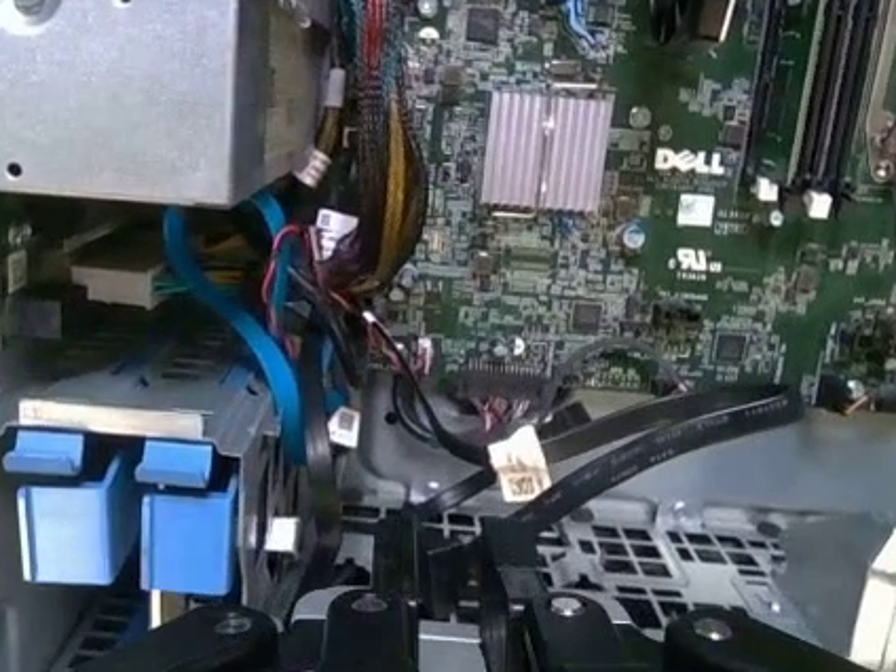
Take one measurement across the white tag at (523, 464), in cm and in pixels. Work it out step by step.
Physical size ≈ 1.3 cm
Edge pixels: (497, 475), (544, 456)
Size in pixels = √((544 - 497)² + (475 - 456)²) = 51 px
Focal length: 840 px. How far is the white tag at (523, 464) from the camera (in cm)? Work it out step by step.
Depth = focal length × physical size / size in pixels = 840 × 1.3 / 51 = 21.4 cm
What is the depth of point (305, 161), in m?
0.293
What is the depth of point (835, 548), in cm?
28.0
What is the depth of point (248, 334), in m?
0.240
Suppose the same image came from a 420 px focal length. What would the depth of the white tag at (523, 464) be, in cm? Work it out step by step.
Depth = focal length × physical size / size in pixels = 420 × 1.3 / 51 = 10.7 cm
